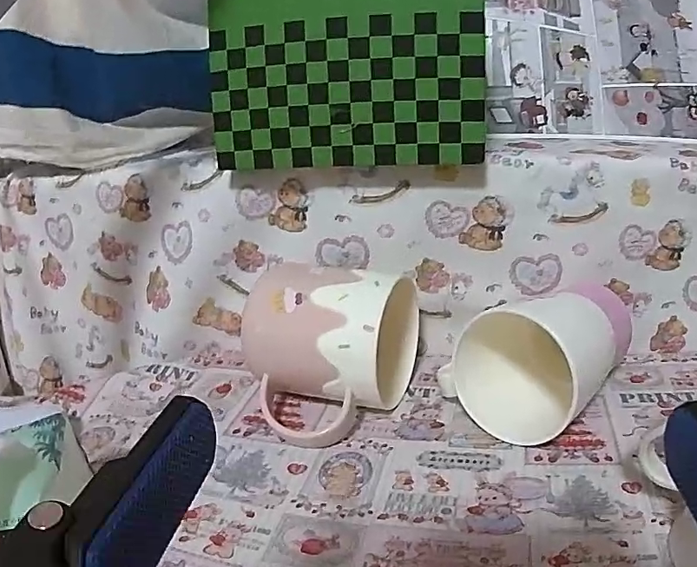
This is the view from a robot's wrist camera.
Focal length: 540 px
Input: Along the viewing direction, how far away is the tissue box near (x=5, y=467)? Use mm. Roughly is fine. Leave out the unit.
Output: 175
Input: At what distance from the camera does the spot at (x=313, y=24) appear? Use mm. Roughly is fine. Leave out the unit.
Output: 292
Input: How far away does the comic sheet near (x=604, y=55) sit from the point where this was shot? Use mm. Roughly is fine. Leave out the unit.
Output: 378
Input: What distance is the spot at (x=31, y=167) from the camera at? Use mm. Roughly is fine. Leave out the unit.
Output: 409
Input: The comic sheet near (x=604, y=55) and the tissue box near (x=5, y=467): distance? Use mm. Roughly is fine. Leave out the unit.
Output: 483
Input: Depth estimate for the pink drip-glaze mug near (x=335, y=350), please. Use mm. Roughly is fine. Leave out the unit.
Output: 292
